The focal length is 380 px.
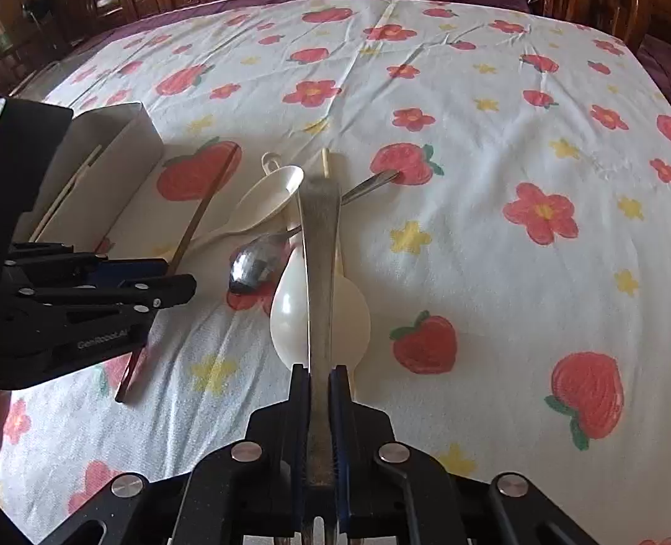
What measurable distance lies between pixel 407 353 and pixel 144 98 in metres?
0.459

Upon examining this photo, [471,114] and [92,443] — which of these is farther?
[471,114]

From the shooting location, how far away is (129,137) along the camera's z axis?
27.8 centimetres

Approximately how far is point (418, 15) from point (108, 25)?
1663 millimetres

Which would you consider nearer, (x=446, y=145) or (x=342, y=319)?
(x=342, y=319)

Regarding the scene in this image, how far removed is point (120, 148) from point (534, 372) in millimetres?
338

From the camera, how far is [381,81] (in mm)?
349

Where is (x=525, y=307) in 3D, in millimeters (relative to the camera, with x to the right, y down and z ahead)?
(108, 19, 197)

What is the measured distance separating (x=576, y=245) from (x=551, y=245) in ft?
0.064

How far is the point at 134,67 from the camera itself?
0.515 metres

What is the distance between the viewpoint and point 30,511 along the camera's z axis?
15.2cm

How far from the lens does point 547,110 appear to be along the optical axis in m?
0.300

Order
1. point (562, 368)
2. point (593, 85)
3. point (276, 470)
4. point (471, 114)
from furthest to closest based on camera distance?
point (593, 85), point (471, 114), point (562, 368), point (276, 470)

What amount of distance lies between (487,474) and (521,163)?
0.723ft

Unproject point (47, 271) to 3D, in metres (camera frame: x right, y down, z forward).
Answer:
(-0.158, -0.002, 0.167)

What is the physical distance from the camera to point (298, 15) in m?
0.511

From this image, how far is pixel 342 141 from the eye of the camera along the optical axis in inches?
11.70

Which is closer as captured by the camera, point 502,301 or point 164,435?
point 164,435

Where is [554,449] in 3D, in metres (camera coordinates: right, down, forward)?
(0.110, 0.086, 0.152)

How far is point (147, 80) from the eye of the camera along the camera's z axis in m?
0.461

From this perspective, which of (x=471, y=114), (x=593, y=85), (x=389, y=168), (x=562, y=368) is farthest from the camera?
(x=593, y=85)

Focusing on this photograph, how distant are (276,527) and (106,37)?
1849 mm

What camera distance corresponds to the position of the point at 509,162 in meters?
0.264
